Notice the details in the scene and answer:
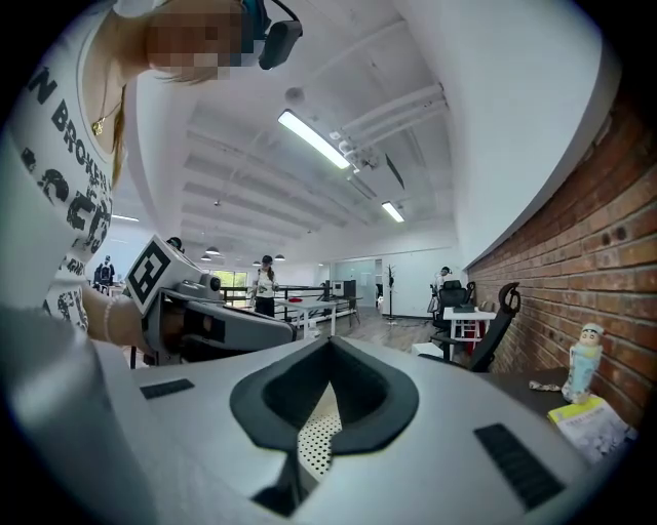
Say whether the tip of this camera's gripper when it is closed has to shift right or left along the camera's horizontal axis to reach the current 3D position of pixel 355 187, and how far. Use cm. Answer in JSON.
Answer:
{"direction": "right", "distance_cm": 45.3}

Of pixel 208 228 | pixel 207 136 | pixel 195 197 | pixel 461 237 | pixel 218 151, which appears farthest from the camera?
pixel 208 228

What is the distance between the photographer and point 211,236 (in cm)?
566.4

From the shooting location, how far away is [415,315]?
4270mm

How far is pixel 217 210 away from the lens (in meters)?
4.330

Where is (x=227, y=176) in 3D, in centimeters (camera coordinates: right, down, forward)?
(-240.6, -195.6, 294.2)

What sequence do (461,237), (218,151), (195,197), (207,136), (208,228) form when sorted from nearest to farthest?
(207,136), (218,151), (461,237), (195,197), (208,228)

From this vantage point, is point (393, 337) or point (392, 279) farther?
point (392, 279)

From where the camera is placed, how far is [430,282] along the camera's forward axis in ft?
13.478

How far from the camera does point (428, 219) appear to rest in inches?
169.36

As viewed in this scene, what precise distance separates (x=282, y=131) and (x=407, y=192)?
113.64 inches

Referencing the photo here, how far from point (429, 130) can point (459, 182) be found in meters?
0.900

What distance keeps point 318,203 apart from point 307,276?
278.7 centimetres

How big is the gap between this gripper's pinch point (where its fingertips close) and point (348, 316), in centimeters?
552.0

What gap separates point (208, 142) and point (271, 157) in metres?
1.192

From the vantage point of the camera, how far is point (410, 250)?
4607 millimetres

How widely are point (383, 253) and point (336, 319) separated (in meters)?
2.740

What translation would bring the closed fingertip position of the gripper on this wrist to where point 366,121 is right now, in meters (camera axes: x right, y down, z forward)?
(0.410, -1.610, 1.247)

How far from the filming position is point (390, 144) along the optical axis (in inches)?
80.78

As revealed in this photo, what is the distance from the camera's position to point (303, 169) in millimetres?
3000

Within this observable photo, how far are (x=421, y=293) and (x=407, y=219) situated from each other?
241.7cm

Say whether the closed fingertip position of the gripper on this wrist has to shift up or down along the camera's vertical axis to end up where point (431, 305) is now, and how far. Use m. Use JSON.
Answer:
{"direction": "down", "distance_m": 1.137}

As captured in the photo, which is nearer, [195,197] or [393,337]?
[393,337]

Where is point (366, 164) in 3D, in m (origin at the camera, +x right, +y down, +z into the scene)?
(0.546, -1.455, 2.082)

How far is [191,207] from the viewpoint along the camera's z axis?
383.8cm

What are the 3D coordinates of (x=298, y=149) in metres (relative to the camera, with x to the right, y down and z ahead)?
(-0.590, -2.025, 2.413)
